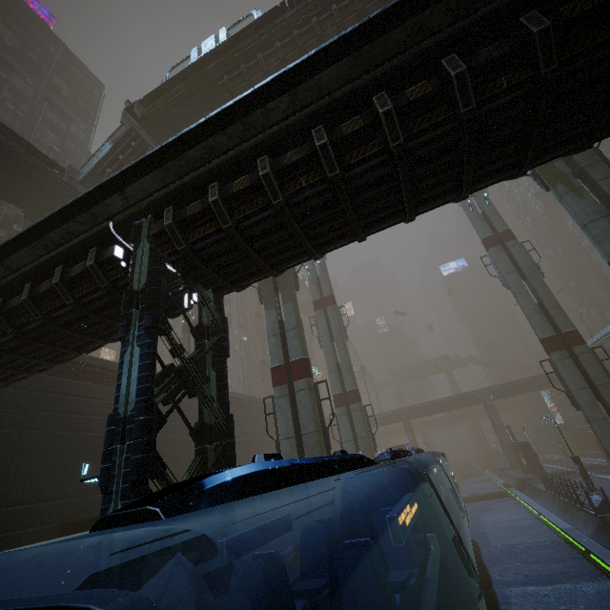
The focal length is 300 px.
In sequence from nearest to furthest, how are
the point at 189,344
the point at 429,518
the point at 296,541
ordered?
the point at 429,518, the point at 296,541, the point at 189,344

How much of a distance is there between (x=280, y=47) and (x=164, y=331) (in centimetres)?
2091

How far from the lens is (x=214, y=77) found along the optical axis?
20.7 m

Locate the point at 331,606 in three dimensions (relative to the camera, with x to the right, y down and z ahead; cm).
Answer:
(25, 293, 296)

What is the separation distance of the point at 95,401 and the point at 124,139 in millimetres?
18775

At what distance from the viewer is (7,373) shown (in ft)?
37.5

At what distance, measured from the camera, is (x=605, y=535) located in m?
16.3

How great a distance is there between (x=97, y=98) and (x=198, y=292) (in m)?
53.9

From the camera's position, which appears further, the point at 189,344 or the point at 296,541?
the point at 189,344

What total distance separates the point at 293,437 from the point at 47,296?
11.0 m

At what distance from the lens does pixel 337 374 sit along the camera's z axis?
25.7m

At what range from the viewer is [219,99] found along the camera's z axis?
862 inches

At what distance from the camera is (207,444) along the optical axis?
8.03m

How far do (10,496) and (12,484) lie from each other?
0.45 metres

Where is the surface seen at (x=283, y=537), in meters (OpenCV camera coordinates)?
(-2.12, 22.92, 30.12)

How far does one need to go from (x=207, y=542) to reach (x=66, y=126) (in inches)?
1855

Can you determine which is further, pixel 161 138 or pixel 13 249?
pixel 161 138

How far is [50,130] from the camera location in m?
33.7

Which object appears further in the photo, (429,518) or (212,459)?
(212,459)

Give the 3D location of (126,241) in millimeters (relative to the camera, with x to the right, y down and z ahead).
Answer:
(-5031, -1784, 8586)

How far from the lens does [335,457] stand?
4.91m

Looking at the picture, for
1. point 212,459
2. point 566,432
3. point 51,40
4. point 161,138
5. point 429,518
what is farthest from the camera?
point 566,432

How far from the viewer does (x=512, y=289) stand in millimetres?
23000
